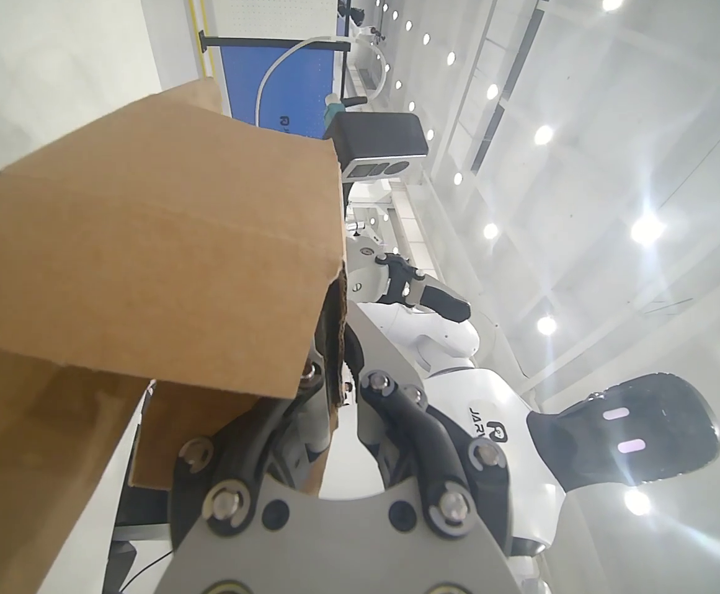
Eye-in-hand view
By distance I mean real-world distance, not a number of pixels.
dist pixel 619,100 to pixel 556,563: 19.3 feet
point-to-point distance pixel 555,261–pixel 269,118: 13.7 feet
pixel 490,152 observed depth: 16.6 feet
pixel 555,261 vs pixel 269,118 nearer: Pixel 269,118
